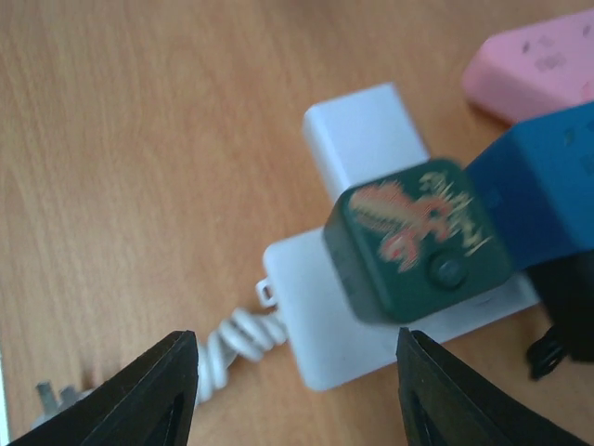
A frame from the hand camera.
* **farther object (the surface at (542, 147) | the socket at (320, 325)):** socket at (320, 325)
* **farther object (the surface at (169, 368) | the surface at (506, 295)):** surface at (506, 295)
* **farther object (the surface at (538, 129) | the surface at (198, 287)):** surface at (198, 287)
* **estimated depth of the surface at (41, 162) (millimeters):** 232
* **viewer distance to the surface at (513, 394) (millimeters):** 209
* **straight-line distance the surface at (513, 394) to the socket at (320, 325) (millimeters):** 126
